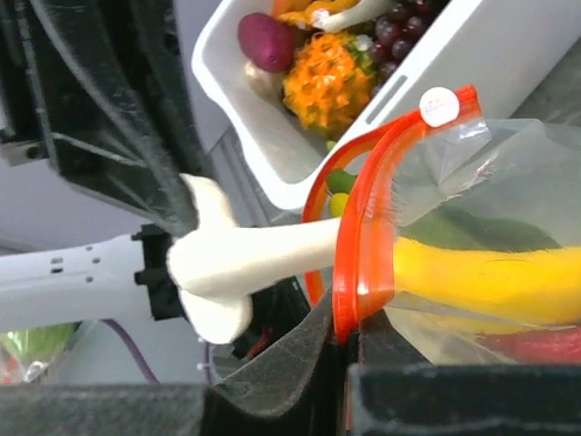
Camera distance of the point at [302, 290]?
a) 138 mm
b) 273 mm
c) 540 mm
c
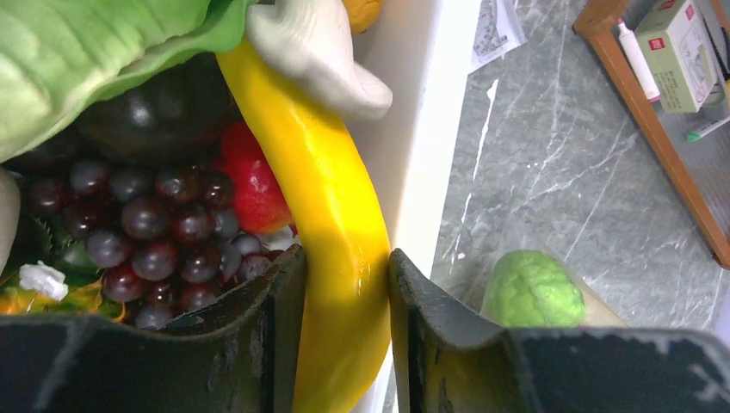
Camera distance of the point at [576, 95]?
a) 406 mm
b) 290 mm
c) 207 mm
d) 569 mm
a
